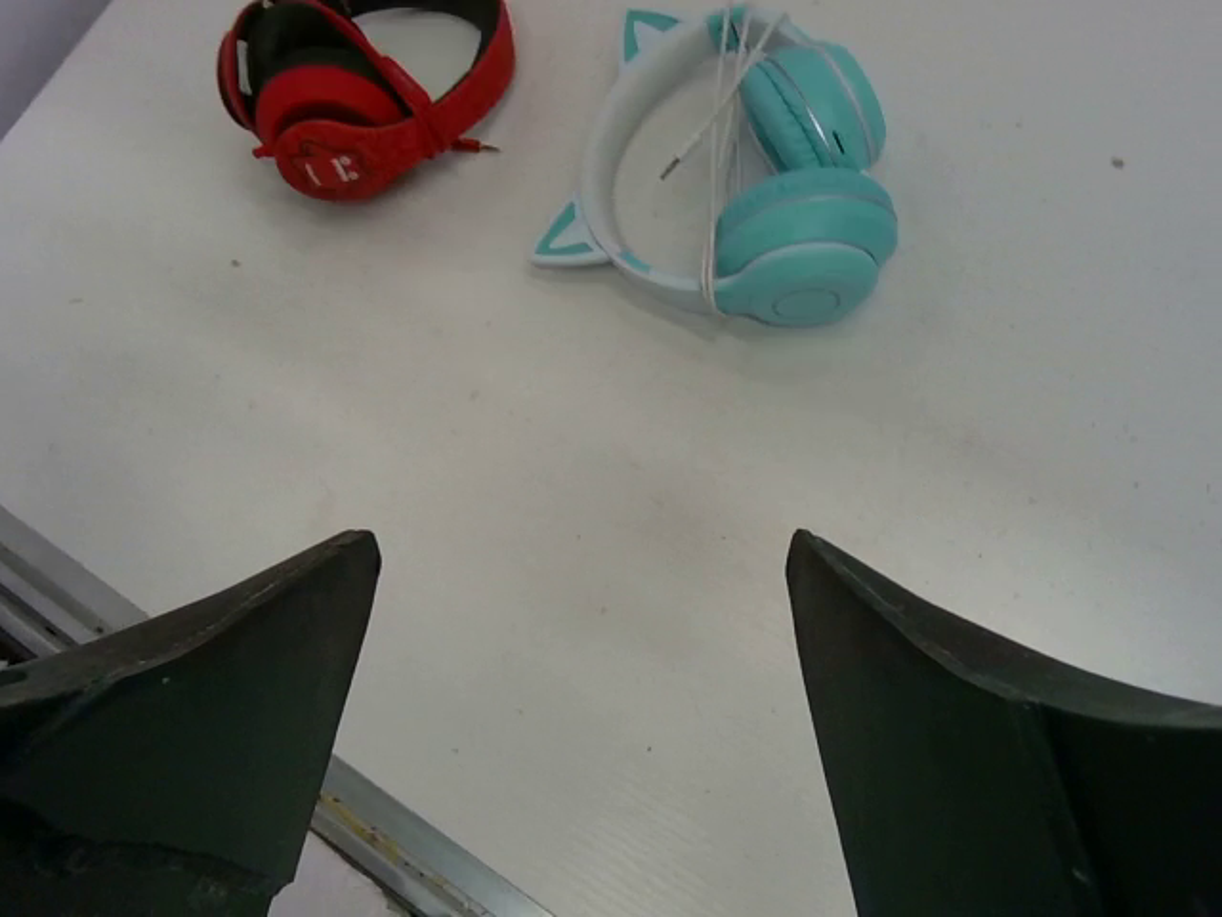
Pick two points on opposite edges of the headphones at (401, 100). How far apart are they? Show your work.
True size: about 16.5 cm
Opposite edges: (222, 100), (499, 100)
Size in pixels = 499 - 222 = 277 px
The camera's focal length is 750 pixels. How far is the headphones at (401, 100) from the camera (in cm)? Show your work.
Distance = focal length * true size / size in pixels = 750 * 16.5 / 277 = 44.7 cm
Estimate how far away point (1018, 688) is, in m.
0.077
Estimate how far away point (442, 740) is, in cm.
38.2
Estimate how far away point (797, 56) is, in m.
0.369
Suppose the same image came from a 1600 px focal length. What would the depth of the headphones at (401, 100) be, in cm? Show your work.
Distance = focal length * true size / size in pixels = 1600 * 16.5 / 277 = 95.3 cm
